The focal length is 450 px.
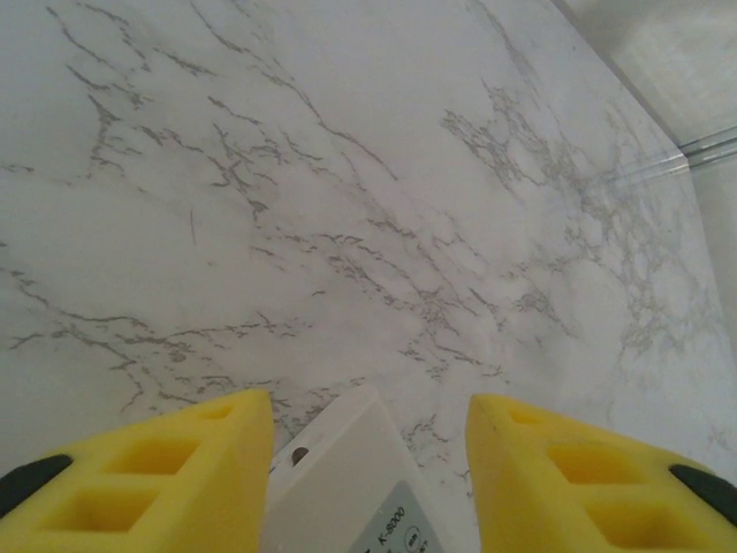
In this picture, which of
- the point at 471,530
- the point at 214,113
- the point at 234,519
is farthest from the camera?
the point at 471,530

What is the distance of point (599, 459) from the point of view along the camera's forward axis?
6.9cm

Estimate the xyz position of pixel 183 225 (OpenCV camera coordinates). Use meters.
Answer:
(-0.045, -0.012, 0.111)

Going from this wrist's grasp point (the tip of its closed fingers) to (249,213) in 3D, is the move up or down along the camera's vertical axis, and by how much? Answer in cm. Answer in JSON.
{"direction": "up", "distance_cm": 4.6}

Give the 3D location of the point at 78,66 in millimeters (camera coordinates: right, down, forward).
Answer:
(-66, -47, 102)

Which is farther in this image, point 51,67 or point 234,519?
point 51,67

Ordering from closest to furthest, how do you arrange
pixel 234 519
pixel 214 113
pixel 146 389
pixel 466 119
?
pixel 234 519
pixel 146 389
pixel 214 113
pixel 466 119

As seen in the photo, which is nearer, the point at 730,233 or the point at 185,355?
the point at 185,355

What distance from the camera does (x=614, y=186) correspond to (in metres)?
0.36

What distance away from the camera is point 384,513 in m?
0.11

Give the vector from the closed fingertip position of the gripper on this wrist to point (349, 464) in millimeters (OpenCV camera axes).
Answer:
(-5, 16, 13)

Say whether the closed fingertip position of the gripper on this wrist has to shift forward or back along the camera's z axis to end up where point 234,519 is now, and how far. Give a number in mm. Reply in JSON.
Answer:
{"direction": "back", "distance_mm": 24}

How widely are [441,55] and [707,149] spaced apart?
0.62 m

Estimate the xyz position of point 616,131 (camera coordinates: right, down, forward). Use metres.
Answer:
(0.221, -0.126, 0.395)

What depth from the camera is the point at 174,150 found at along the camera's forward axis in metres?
0.11

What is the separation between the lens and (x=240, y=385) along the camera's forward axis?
0.11 meters

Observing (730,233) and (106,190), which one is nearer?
(106,190)

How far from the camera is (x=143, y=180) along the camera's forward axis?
107 millimetres

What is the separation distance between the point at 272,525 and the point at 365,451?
28 mm

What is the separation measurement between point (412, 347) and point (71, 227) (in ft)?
0.35

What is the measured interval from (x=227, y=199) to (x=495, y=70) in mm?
196

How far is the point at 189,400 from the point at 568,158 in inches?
11.21

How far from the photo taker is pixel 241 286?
0.388 feet

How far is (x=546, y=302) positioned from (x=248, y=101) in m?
0.18

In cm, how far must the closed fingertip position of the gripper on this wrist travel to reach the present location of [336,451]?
1.9

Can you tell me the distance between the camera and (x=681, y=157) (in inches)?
22.96

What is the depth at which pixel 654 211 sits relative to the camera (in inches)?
16.94
